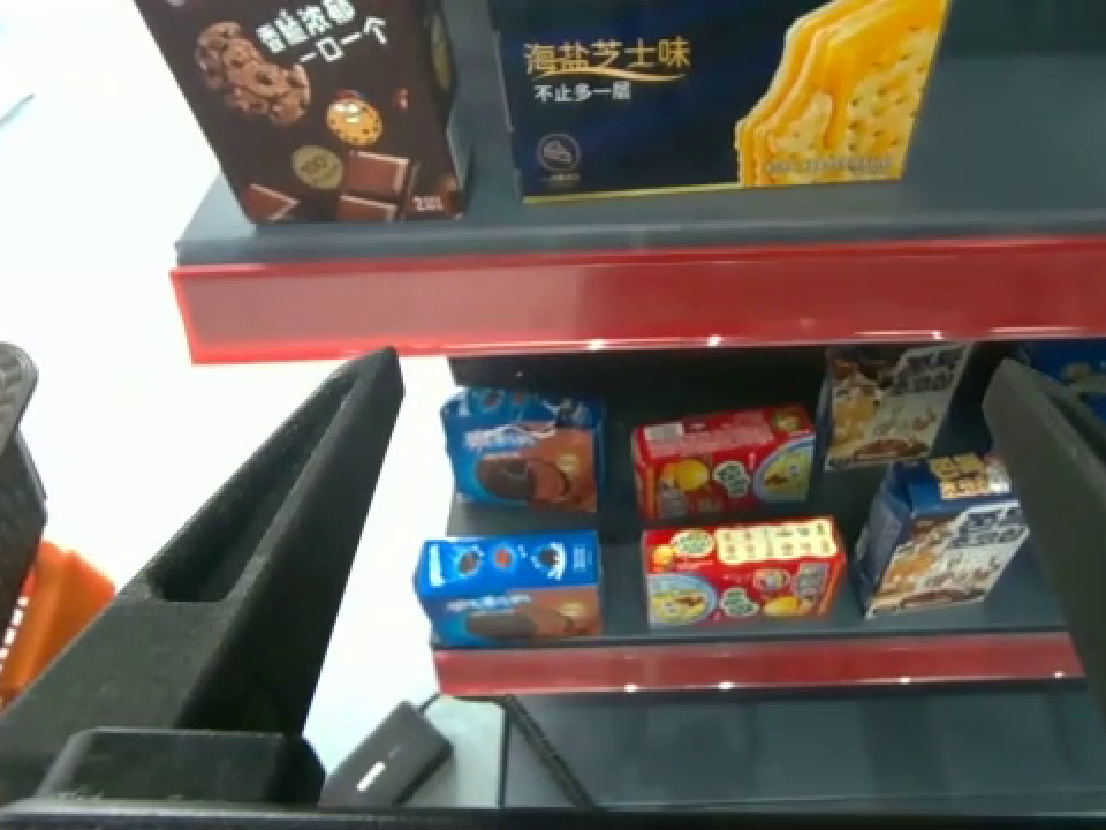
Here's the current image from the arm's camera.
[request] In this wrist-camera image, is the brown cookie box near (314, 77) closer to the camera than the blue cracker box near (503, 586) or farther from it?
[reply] closer
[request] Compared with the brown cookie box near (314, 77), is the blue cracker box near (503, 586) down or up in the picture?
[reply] down
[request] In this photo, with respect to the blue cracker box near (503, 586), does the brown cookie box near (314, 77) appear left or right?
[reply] left
